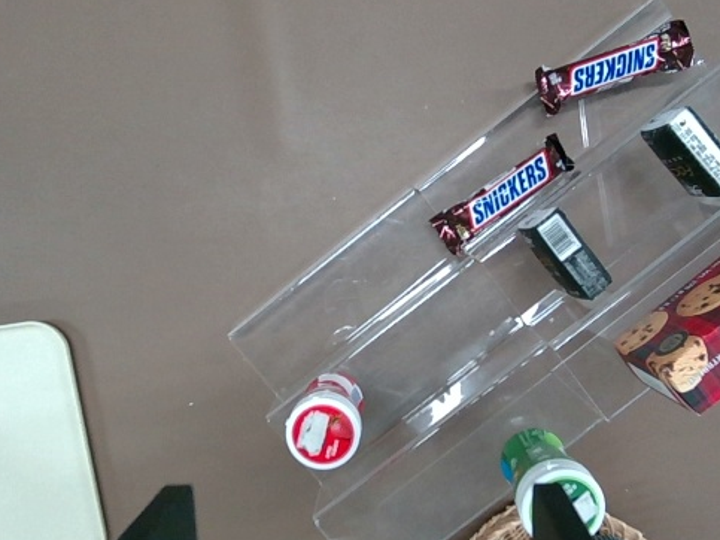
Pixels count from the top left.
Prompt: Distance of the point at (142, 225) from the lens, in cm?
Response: around 59.5 cm

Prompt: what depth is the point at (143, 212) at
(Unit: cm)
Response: around 59.4 cm

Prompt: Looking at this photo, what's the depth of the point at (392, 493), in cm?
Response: around 50.2 cm

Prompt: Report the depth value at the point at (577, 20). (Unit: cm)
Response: around 56.1 cm

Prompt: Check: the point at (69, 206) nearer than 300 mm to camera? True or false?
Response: false

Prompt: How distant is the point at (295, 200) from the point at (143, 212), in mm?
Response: around 146 mm

